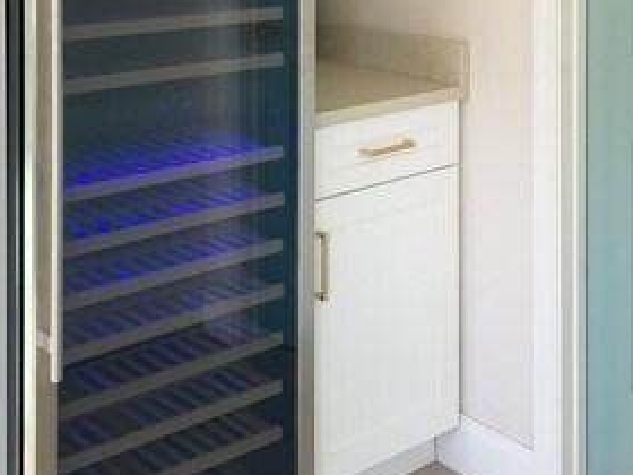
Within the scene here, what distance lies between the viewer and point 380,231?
2788 millimetres

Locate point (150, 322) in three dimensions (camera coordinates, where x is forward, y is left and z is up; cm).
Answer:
(234, 31, -16)

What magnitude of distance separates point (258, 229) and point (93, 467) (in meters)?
0.54

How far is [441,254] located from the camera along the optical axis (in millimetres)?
2947

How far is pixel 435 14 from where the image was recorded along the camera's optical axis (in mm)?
2948

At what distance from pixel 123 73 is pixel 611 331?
49.9 inches

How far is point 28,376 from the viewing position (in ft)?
7.06

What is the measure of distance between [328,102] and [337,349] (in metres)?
0.54

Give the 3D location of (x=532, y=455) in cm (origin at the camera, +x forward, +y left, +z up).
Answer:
(290, -50, -50)

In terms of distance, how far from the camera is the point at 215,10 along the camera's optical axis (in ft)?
7.50

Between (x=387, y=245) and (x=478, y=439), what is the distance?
1.88 feet

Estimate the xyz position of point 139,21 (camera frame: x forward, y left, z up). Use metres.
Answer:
(2.17, 0.31, 0.38)

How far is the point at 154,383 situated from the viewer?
7.73ft

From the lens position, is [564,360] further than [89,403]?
Yes

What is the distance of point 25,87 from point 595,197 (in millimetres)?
1314

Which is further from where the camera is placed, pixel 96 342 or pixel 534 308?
pixel 534 308

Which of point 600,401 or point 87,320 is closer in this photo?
point 87,320

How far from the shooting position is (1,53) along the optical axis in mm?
2033

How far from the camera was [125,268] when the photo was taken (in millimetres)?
2284

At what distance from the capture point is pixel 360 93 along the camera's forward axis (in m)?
2.78

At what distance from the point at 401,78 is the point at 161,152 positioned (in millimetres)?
907
